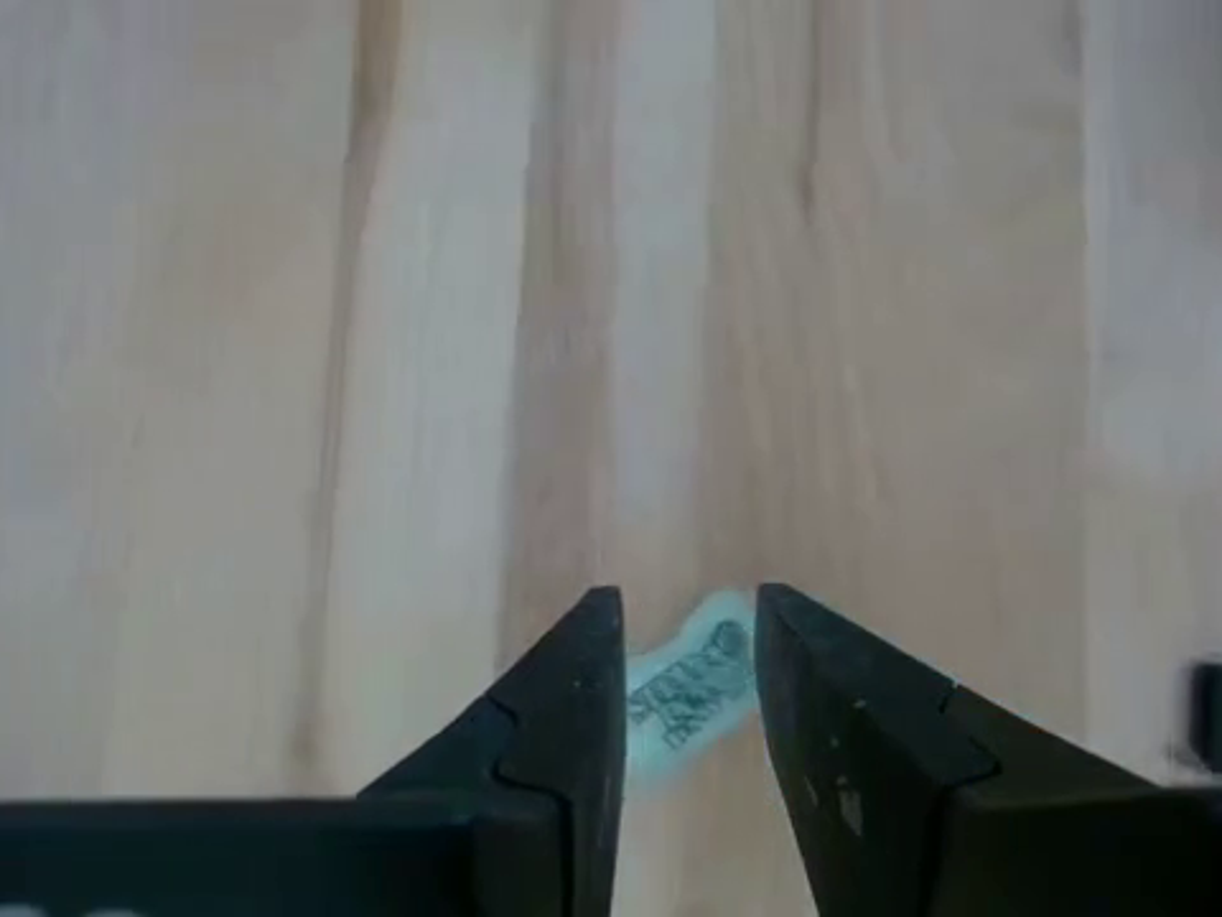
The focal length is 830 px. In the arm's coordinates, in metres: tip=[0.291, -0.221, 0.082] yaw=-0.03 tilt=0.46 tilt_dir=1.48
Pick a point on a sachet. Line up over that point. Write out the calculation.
Sachet: at (696, 673)
Spot straight below the gripper: (641, 590)
Offset right in the image ≈ 0.013 m
Offset up in the image ≈ -0.019 m
Image right, in the arm's axes = (cos(yaw), sin(yaw)) = (cos(-0.03), sin(-0.03)) = (1.000, -0.030)
Image up, in the arm's axes = (-sin(yaw), cos(yaw)) = (0.030, 1.000)
Move = offset right × image right + offset up × image up = 0.013 × (1.000, -0.030) + (-0.019) × (0.030, 1.000) = (0.012, -0.019) m
Target = tip + move = (0.291, -0.221) + (0.012, -0.019) = (0.303, -0.240) m
Length of the move = √(0.012² + (-0.019)²) = 0.022 m
Already lined up (within 0.02 m)? 0.022 ≥ 0.02, so no
